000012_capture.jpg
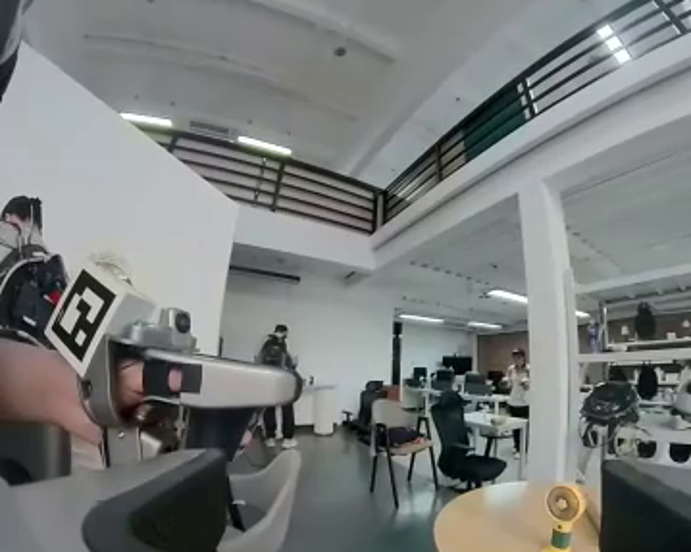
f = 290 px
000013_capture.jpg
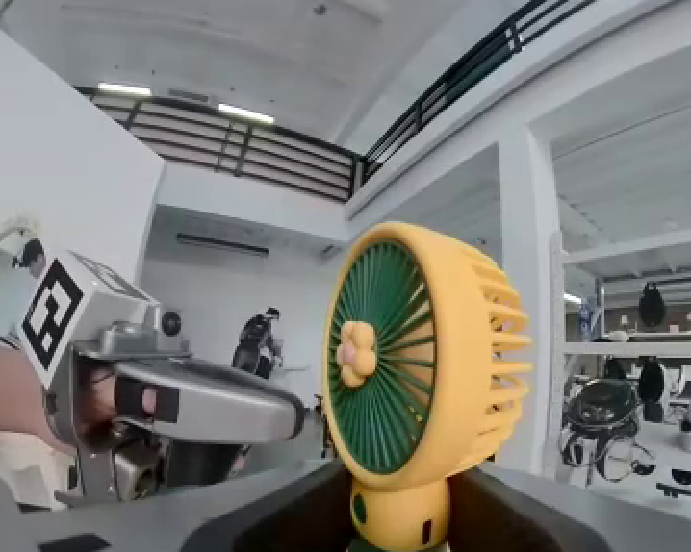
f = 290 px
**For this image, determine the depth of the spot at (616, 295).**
410 cm.

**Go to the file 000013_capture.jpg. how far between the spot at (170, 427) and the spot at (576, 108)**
186 cm.

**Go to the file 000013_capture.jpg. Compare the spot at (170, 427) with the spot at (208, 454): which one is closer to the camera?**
The spot at (170, 427).

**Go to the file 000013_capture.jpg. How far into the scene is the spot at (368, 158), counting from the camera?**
391 cm.

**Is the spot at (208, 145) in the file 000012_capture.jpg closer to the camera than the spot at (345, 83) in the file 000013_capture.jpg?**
Yes.

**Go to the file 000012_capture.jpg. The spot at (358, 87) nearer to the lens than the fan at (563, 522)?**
No.

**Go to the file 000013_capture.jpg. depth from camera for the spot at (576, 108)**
113 cm.

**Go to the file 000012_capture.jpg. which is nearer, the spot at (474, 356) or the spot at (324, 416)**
The spot at (324, 416).

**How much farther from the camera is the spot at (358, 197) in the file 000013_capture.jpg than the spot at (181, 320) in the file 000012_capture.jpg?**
297 cm.

